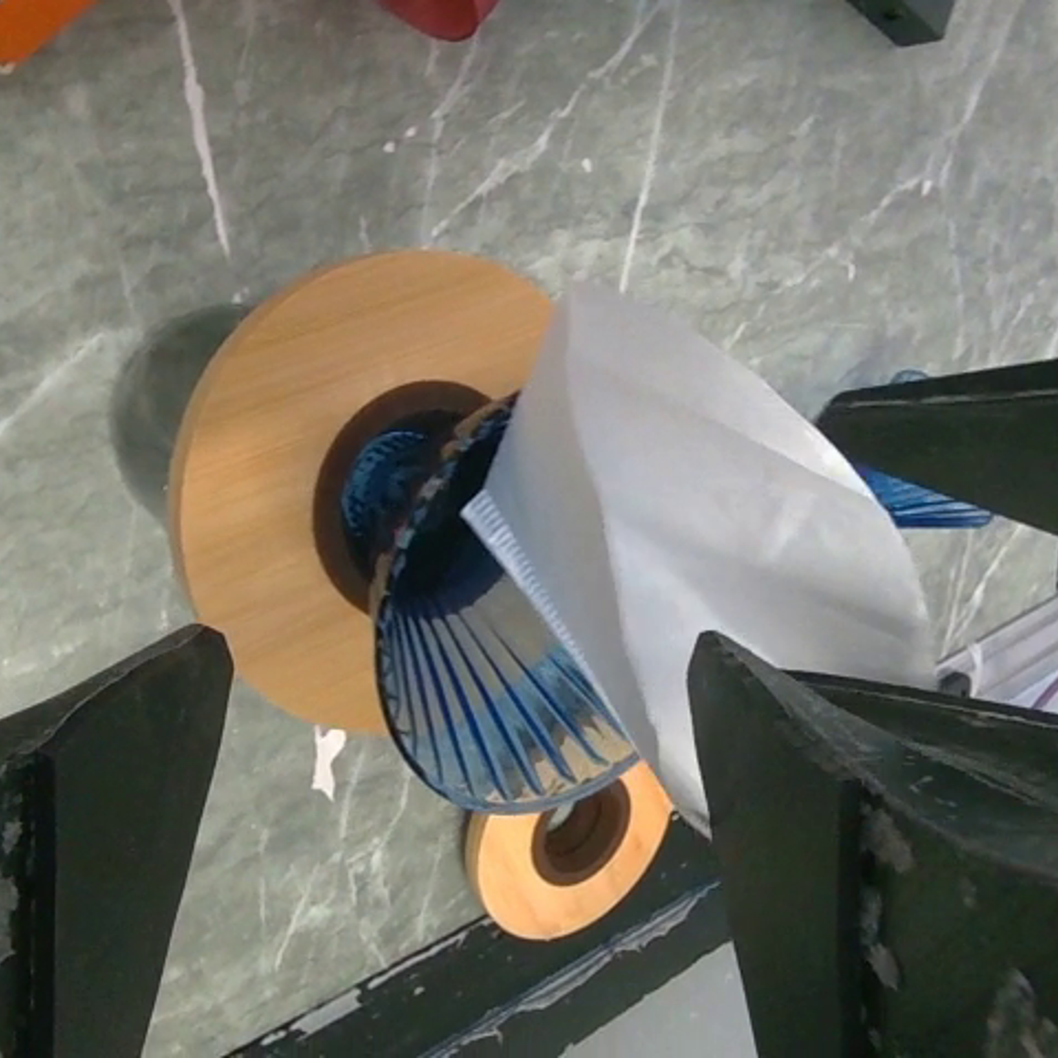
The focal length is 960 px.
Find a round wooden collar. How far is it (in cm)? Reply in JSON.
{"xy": [395, 336], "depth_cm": 21.9}
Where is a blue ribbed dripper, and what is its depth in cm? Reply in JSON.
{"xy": [538, 765], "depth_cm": 20.7}
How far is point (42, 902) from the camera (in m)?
0.088
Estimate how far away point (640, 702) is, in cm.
15.5
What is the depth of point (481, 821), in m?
0.433
